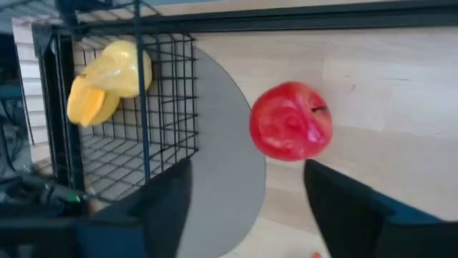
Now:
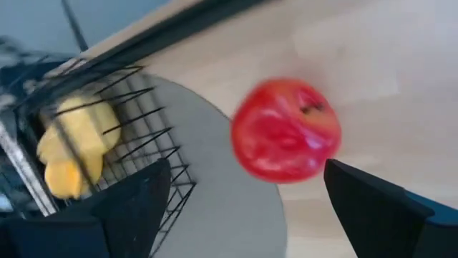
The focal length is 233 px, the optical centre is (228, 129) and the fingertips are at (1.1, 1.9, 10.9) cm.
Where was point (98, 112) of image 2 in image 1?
[143, 61]
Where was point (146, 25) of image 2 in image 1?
[215, 8]
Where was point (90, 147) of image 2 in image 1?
[123, 88]
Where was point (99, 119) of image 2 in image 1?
[142, 66]
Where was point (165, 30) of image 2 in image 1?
[229, 19]
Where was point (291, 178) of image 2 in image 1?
[285, 156]
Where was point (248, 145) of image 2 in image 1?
[263, 124]
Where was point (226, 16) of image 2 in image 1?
[280, 29]
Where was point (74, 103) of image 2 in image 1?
[125, 45]
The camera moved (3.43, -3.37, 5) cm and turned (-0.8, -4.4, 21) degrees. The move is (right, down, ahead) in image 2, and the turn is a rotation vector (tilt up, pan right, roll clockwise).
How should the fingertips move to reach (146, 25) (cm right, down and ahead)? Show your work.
Same point in image 1: (215, 8)
Lens distortion: small
Corrected for the turn = (215, 8) rotated by (0.8, 4.4, -21) degrees = (189, 14)
Shift in x = 189 − 146 = 43 px
Pixels from centre = 189 − 228 = -39 px
Depth = (focal length × move right − pixels from centre × move ahead) ÷ shift = (233 × 3.43 − (-39) × 5) ÷ 43 = (799.19 − (-195)) ÷ 43 = 994.19 ÷ 43 = 23.1 cm
Right of the camera = (x − centre x) × depth ÷ focal length = (146 − 228) × 23.1 ÷ 233 = -8.1 cm
Down from the camera = (y − centre y) × depth ÷ focal length = (25 − 129) × 23.1 ÷ 233 = -10.3 cm
Offset = (right, down, depth) − fingertips = (-8.1, -10.3, 23.1) − (1.1, 1.9, 10.9) = (-9.2, -12.2, 12.2) cm
If I closed now, would that point be between the fingertips? no
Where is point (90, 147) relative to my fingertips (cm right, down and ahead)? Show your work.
Same point in image 1: (123, 88)
Lens distortion: small
Corrected for the turn = (123, 88) rotated by (0.8, 4.4, -21) degrees = (135, 122)
Shift in x = 135 − 90 = 45 px
Pixels from centre = 135 − 228 = -93 px
Depth = (focal length × move right − pixels from centre × move ahead) ÷ shift = (233 × 3.43 − (-93) × 5) ÷ 45 = (799.19 − (-465)) ÷ 45 = 1264.19 ÷ 45 = 28.1 cm
Right of the camera ≈ -16.9 cm
Down from the camera ≈ 2.3 cm
Offset = (right, down, depth) − fingertips = (-16.9, 2.3, 28.1) − (1.1, 1.9, 10.9) = (-18.0, 0.4, 17.2) cm
If I closed now, would that point be between the fingertips? no
